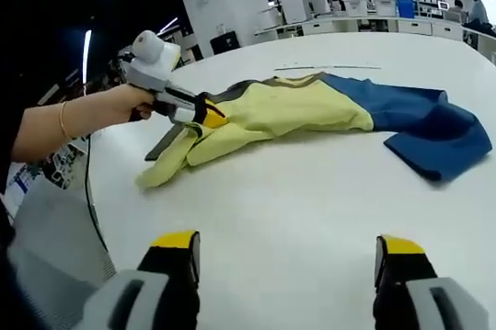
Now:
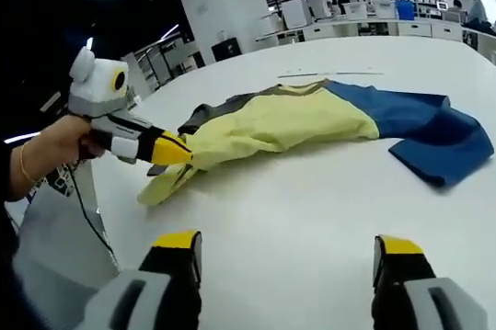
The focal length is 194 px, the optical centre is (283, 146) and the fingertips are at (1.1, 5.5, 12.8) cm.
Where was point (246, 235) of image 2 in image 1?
[242, 224]
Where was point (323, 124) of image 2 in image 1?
[318, 115]
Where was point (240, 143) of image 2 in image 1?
[237, 131]
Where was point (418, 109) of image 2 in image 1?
[415, 104]
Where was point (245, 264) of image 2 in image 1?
[242, 255]
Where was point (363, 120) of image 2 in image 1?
[357, 112]
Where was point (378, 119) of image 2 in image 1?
[374, 112]
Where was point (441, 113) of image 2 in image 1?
[438, 108]
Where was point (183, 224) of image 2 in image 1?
[180, 211]
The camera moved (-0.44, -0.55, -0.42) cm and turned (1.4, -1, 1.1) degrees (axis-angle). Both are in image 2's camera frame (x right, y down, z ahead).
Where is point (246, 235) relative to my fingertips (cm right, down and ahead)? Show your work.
Same point in image 1: (242, 224)
Lens distortion: small
Corrected for the turn = (242, 224) rotated by (-1.4, 1, -1.1) degrees = (247, 230)
Shift in y = 230 - 235 = -5 px, too small to triangulate
Depth by eye ≈ 17.0 cm
Right of the camera ≈ -3.6 cm
Down from the camera ≈ 8.6 cm
From the fingertips = (right, down, depth) - fingertips = (-3.6, 8.6, 17.0) - (1.1, 5.5, 12.8) = (-4.7, 3.1, 4.2) cm
Between the fingers? no
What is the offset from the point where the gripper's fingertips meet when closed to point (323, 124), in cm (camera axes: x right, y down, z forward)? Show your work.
Same point in image 1: (318, 115)
Lens distortion: small
Corrected for the turn = (318, 115) rotated by (-1.4, 1, -1.1) degrees = (321, 119)
Shift in y = 119 - 124 = -5 px, too small to triangulate
Depth by eye ≈ 24.2 cm
Right of the camera = (x - centre x) · depth / focal length = (323 - 283) · 24.2 / 194 = 5.0 cm
Down from the camera = (y - centre y) · depth / focal length = (124 - 146) · 24.2 / 194 = -2.7 cm
From the fingertips = (right, down, depth) - fingertips = (5.0, -2.7, 24.2) - (1.1, 5.5, 12.8) = (3.9, -8.2, 11.4) cm
Between the fingers? no
